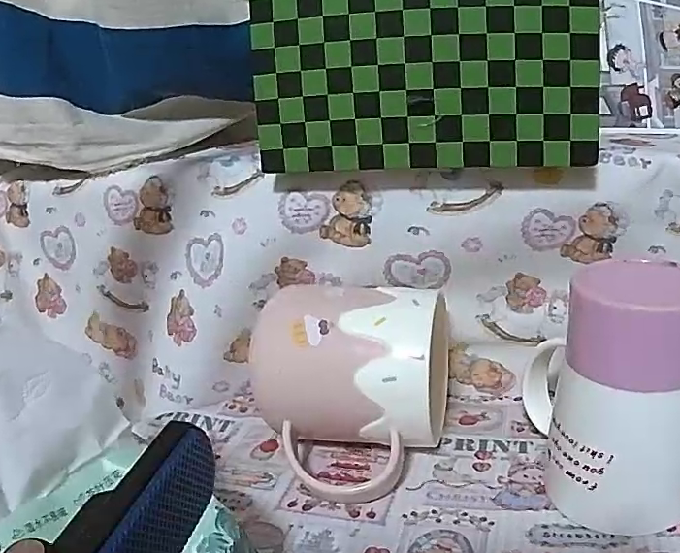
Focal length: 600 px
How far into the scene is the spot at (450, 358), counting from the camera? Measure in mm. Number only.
341
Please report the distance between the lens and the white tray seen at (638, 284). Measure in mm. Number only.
Not in this picture.
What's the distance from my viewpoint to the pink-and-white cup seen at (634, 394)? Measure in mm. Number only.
202
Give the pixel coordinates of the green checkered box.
(423, 39)
